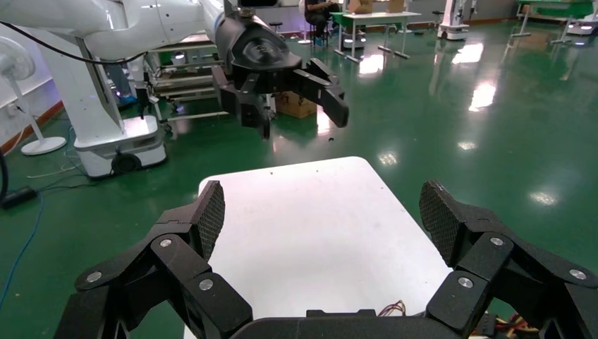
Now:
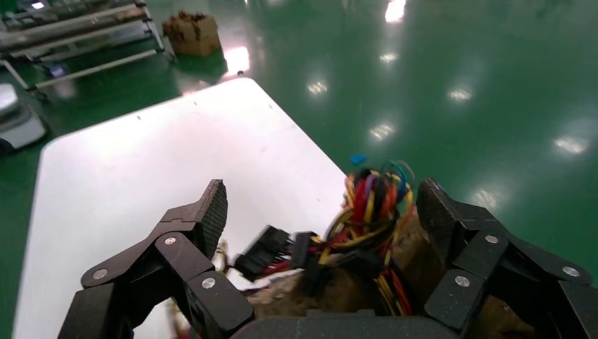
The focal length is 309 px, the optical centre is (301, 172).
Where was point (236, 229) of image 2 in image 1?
[353, 288]
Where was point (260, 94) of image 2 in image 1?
[372, 175]
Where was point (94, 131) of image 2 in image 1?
[237, 176]
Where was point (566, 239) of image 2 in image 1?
out of view
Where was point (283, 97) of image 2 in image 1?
hidden
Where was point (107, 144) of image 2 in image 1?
[247, 190]
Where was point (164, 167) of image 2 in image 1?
[293, 220]
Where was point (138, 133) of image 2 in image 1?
[272, 186]
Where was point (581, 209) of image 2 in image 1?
out of view
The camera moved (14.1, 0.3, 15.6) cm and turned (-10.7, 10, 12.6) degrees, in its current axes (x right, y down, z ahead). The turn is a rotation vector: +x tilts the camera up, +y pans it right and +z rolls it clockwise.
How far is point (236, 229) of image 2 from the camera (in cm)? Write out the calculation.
Match in image 1: (353, 288)
Lens distortion: small
With the camera's turn undone = (353, 288) rotated by (10.7, -10, -12.6) degrees = (314, 217)
Shift in x = 314 - 236 = 78 px
Pixels from centre = 314 - 301 = 13 px
Depth = (focal length * move right - pixels from centre * move ahead) / shift = (309 * 14.1 - 13 * 15.6) / 78 = (4356.9 - 202.8) / 78 = 4154.1 / 78 = 53.3 cm
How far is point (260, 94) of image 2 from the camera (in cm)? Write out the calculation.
Match in image 1: (372, 175)
Lens distortion: small
With the camera's turn undone = (372, 175) rotated by (10.7, -10, -12.6) degrees = (311, 108)
Shift in x = 311 - 260 = 51 px
Pixels from centre = 311 - 301 = 10 px
Depth = (focal length * move right - pixels from centre * move ahead) / shift = (309 * 14.1 - 10 * 15.6) / 51 = (4356.9 - 156) / 51 = 4200.9 / 51 = 82.4 cm
